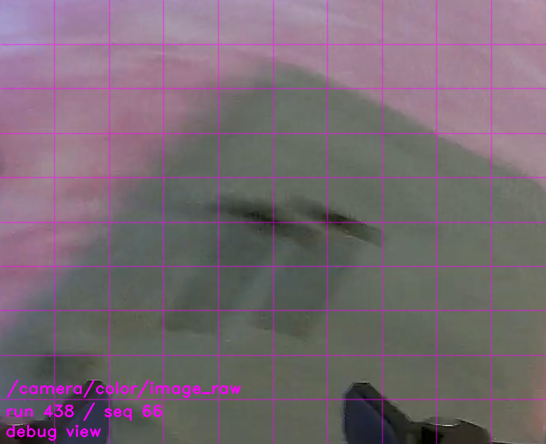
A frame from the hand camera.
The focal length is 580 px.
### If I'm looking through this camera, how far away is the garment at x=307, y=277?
Maybe 26.1cm.

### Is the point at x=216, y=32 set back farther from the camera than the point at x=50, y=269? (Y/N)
Y

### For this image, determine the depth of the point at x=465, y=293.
Estimated at 28.3cm.

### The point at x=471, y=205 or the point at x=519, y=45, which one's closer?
It looks like the point at x=471, y=205 is nearer.

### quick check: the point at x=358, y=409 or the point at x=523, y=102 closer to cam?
The point at x=358, y=409 is closer.

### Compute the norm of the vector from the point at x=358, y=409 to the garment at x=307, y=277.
Just about 14.7cm.

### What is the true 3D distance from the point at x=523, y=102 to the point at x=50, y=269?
Looks like 38.1cm.

